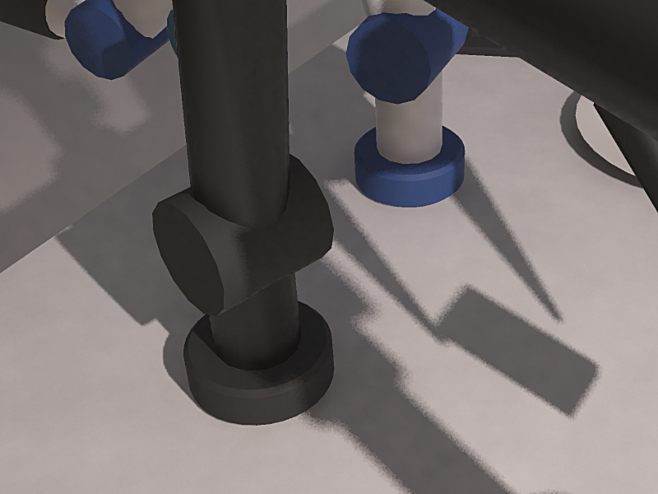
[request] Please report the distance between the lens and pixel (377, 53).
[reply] Approx. 86.3 centimetres.
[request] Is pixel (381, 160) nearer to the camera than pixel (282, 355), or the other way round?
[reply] Pixel (282, 355).
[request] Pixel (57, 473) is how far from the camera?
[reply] Approx. 72.4 centimetres.
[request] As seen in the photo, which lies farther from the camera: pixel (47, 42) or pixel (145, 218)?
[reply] Pixel (47, 42).
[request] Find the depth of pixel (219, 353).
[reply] Approx. 75.0 centimetres.
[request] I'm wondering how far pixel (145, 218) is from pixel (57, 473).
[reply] Approx. 28.9 centimetres.
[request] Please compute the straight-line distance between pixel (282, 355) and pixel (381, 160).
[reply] Approx. 26.0 centimetres.
